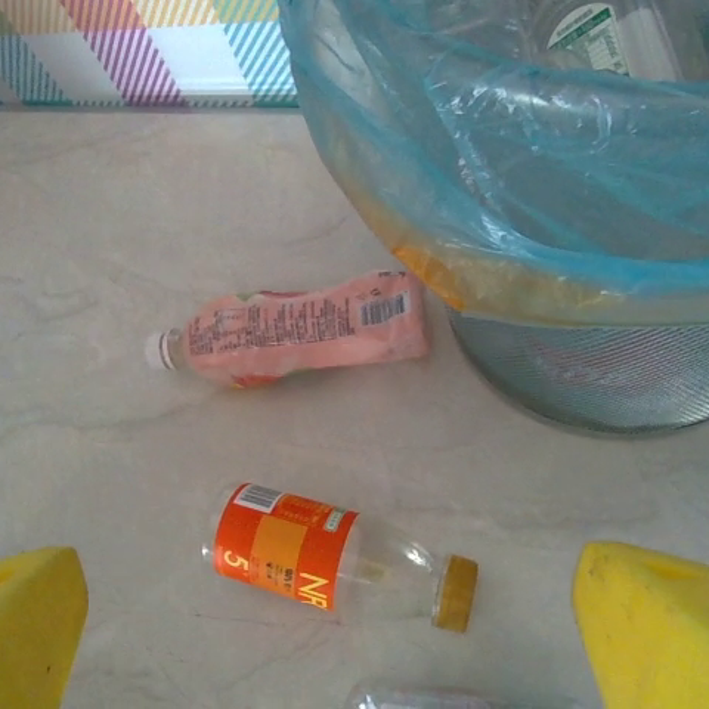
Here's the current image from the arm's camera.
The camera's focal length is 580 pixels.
[request] Is the bin at pixel column 621, row 377 less or more of a hazard to an arm working on the right side of the view than to one on the left?
[reply] more
[request] Would the part of the bin at pixel column 621, row 377 be in the half of this photo touching the neighbouring image if the neighbour went on the left?
[reply] no
